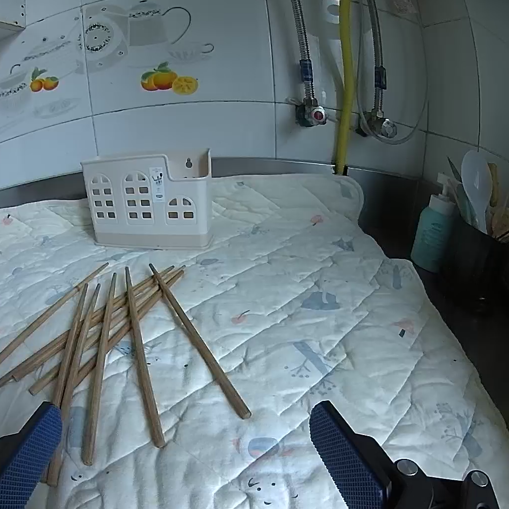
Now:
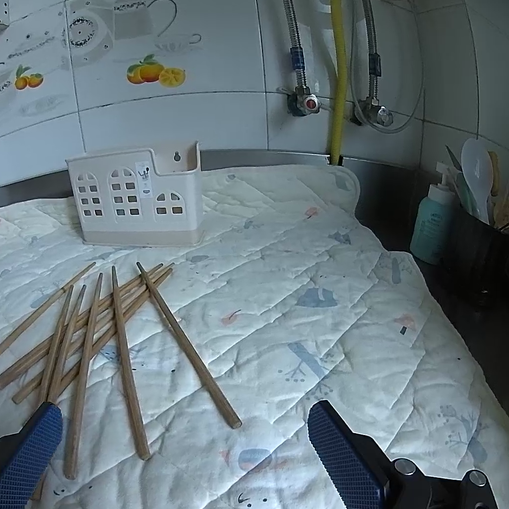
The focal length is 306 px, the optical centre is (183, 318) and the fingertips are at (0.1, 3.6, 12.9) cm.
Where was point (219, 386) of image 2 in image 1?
[230, 380]
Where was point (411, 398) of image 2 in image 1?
[408, 394]
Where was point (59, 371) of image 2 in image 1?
[76, 364]
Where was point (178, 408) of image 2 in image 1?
[191, 399]
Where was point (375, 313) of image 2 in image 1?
[376, 317]
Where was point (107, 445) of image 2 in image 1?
[123, 434]
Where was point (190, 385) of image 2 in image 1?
[202, 379]
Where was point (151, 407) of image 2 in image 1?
[165, 398]
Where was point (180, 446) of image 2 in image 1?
[193, 435]
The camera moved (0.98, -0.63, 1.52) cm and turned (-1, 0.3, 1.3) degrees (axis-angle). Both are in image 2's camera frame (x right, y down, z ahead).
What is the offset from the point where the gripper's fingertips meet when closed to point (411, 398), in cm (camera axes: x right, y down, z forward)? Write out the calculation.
In image 1: (408, 394)
Lens distortion: too large to triangulate
Depth by eye ≈ 18.5 cm
Right of the camera ≈ 17.9 cm
Down from the camera ≈ 6.2 cm
From the fingertips = (right, down, depth) - fingertips = (17.9, 6.2, 18.5) - (0.1, 3.6, 12.9) = (17.8, 2.6, 5.6) cm
Is that point where the fingertips would close? no
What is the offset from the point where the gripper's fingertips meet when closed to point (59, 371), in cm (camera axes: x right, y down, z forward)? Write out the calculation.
In image 1: (76, 364)
Lens distortion: too large to triangulate
Depth by eye ≈ 23.7 cm
Right of the camera ≈ -10.3 cm
Down from the camera ≈ 4.4 cm
From the fingertips = (right, down, depth) - fingertips = (-10.3, 4.4, 23.7) - (0.1, 3.6, 12.9) = (-10.4, 0.8, 10.8) cm
Is that point where the fingertips would close? no
